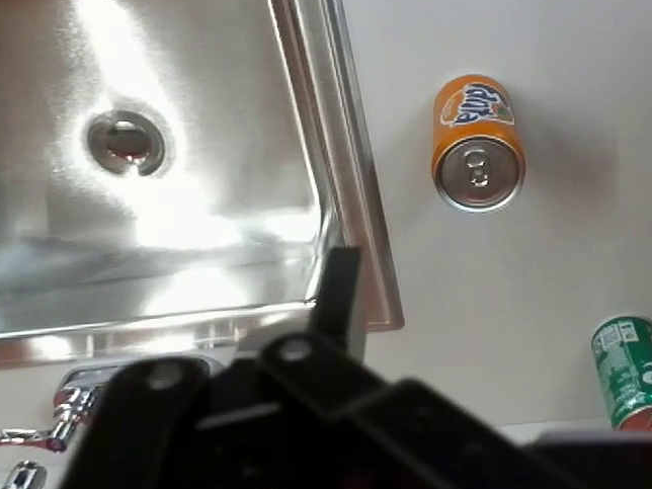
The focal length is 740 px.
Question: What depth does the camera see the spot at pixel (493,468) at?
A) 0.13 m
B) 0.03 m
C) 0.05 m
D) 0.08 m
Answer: D

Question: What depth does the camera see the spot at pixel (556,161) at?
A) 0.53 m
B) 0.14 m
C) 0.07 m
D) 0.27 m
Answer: A

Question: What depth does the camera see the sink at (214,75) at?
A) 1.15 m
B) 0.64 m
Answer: B

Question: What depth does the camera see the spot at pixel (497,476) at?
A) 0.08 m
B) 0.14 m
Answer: A

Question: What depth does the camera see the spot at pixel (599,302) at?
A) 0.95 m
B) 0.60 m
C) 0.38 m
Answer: B

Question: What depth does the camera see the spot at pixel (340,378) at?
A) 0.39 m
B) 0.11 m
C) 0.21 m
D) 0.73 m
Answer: B

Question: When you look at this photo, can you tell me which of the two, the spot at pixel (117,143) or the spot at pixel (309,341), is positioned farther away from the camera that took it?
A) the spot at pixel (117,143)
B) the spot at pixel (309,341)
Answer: A

